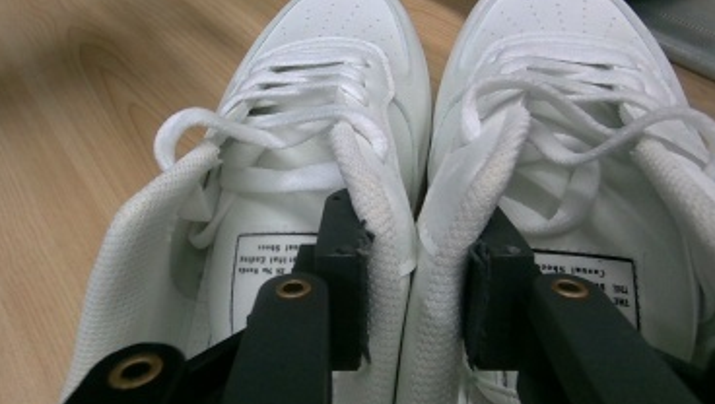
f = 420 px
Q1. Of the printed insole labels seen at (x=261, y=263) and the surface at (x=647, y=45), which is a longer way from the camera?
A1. The surface at (x=647, y=45) lies farther out.

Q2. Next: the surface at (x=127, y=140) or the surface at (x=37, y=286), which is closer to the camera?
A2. It's the surface at (x=37, y=286).

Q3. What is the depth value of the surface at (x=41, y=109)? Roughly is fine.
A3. Around 282 mm.

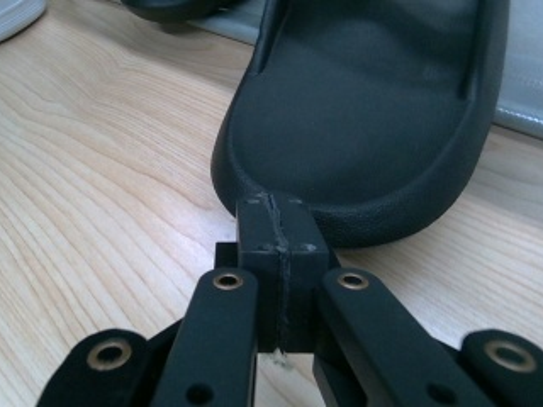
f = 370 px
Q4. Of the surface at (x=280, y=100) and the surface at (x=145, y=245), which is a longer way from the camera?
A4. The surface at (x=145, y=245) lies farther out.

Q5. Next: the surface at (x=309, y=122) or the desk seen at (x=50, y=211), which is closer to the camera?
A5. It's the surface at (x=309, y=122).

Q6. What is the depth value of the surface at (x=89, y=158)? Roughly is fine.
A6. Around 203 mm.

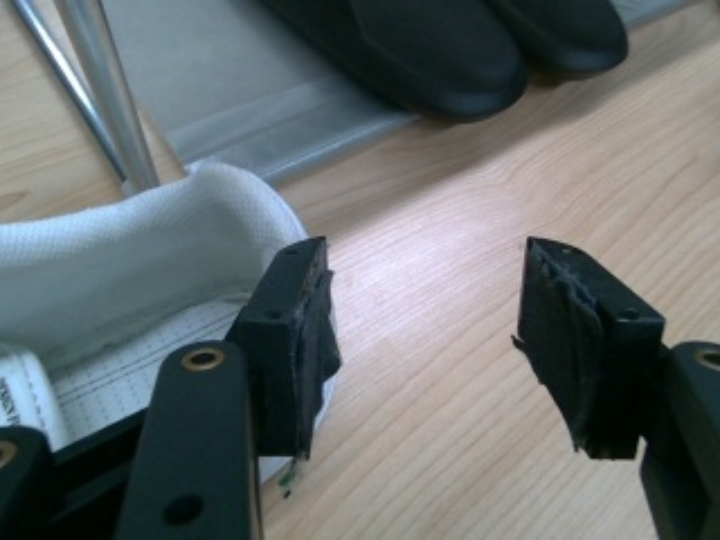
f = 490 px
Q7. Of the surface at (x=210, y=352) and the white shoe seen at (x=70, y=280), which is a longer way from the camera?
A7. The white shoe seen at (x=70, y=280) lies farther out.

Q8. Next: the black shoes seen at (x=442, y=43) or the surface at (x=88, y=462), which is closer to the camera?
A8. It's the surface at (x=88, y=462).

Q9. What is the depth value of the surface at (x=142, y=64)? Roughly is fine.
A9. Around 242 mm.

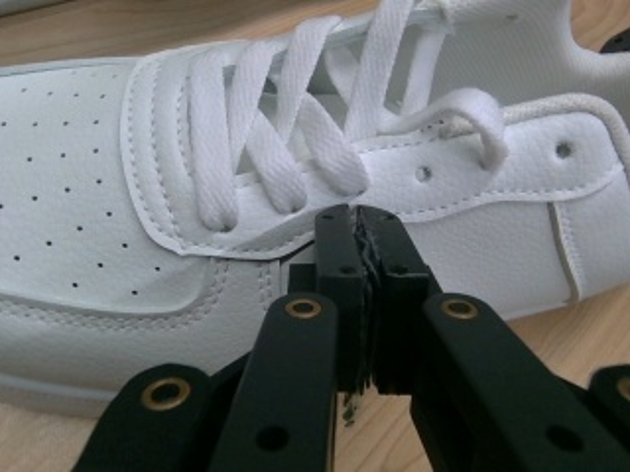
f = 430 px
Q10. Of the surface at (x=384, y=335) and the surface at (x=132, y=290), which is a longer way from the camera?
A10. The surface at (x=132, y=290) lies farther out.

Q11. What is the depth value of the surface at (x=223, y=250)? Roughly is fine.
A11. Around 111 mm.

